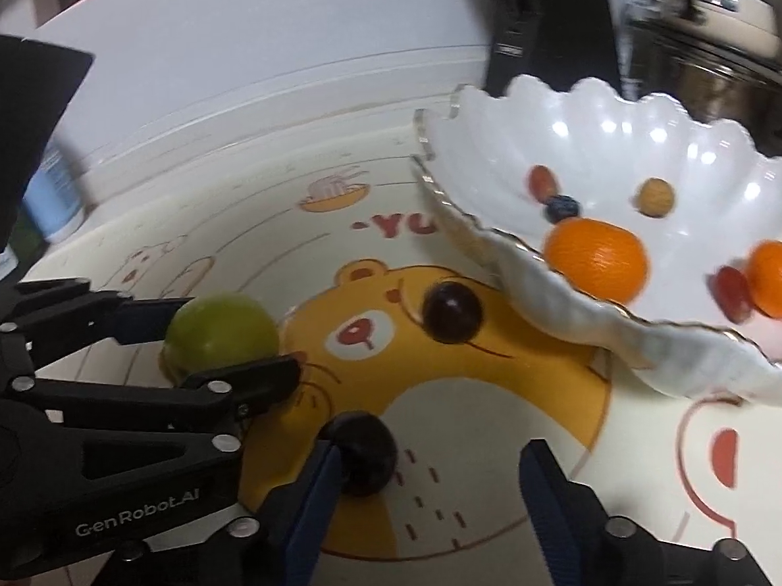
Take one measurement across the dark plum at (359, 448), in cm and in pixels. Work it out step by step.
Physical size: about 2.9 cm
Endpoints: (343, 413), (380, 492)
Size in the image = sqrt((380 - 343)^2 + (492 - 413)^2) = 87 px
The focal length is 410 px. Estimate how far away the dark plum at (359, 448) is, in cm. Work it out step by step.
Depth = focal length * physical size / size in the image = 410 * 2.9 / 87 = 13.7 cm
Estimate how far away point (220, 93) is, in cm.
34.5
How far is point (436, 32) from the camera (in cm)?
38.8
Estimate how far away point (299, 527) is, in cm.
7.7
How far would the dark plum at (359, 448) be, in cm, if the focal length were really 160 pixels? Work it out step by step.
Depth = focal length * physical size / size in the image = 160 * 2.9 / 87 = 5.3 cm
